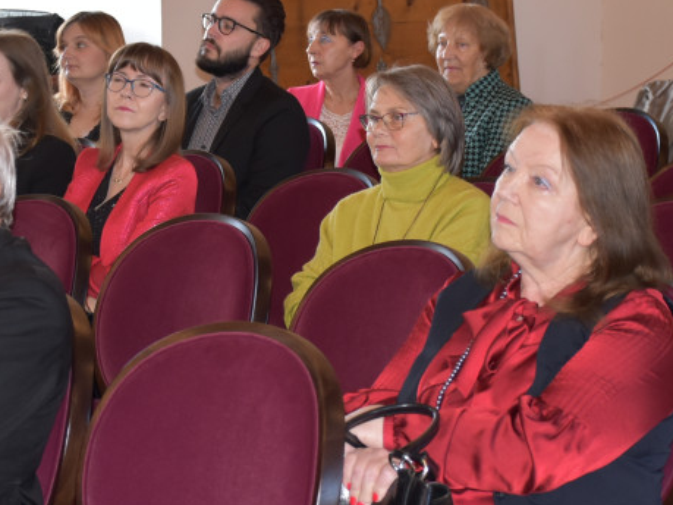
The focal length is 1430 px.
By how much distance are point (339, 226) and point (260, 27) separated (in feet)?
6.13

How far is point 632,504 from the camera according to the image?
203cm

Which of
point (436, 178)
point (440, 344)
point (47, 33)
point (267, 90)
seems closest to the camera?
point (440, 344)

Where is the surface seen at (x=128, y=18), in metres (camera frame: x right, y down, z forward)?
(-1.08, -1.22, 7.40)

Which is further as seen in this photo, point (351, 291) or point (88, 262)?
point (88, 262)

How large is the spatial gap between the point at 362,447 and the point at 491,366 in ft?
0.73

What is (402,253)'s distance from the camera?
259 cm

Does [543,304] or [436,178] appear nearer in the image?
[543,304]

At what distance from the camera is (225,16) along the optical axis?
4.97 meters

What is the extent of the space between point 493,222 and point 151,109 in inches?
75.6

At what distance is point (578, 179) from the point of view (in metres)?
2.14

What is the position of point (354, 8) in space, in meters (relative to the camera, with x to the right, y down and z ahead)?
(0.10, -1.38, 8.18)

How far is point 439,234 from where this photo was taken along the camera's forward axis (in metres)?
3.13

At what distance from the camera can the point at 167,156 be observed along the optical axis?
3.89 meters

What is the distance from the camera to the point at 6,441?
1939 mm

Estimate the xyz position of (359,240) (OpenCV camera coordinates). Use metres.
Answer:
(0.05, -0.03, 3.24)

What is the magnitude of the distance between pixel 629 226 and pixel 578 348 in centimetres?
21

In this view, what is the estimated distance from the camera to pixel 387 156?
10.6ft

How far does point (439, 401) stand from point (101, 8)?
225 inches

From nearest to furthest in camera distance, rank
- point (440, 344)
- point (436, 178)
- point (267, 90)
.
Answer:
point (440, 344) < point (436, 178) < point (267, 90)

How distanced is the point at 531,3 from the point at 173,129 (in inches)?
223

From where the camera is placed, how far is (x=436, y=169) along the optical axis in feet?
10.6
